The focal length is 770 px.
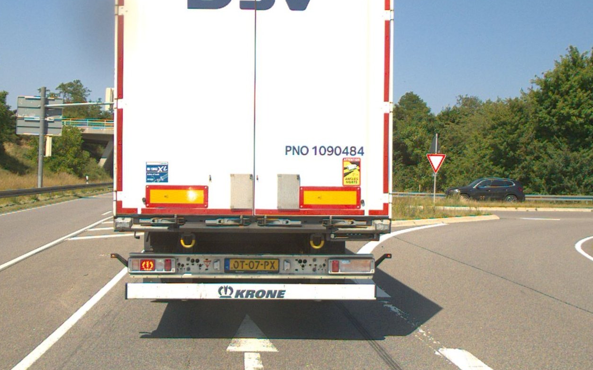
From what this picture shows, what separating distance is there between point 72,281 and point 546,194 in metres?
42.3

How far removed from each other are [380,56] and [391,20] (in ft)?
1.14

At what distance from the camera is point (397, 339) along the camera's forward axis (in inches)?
282

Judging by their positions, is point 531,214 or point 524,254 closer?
point 524,254

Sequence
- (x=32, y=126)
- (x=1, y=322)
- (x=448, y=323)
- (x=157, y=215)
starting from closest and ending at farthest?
(x=157, y=215) → (x=1, y=322) → (x=448, y=323) → (x=32, y=126)

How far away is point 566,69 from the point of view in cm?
5391

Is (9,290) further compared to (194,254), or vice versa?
(9,290)

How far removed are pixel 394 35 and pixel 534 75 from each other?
5017 cm

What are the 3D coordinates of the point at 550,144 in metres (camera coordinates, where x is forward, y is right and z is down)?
(54.52, 17.67, -2.72)

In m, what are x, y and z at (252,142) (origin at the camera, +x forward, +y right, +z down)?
(7.25, -0.42, -0.39)

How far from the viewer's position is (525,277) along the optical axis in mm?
12565

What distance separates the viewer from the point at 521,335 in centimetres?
782

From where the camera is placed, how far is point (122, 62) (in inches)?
269

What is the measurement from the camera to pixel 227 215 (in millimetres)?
7027

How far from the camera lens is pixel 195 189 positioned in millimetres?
6893

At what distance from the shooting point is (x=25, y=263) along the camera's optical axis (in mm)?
12804

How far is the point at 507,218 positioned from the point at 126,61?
2623 cm

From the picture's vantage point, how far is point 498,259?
1545 centimetres

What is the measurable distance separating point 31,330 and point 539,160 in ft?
163

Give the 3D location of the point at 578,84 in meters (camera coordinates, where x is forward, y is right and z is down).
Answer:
(52.85, 19.04, -6.48)

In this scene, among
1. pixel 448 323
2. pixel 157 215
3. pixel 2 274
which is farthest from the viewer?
pixel 2 274

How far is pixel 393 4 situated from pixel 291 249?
3557 mm

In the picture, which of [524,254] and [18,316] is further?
[524,254]
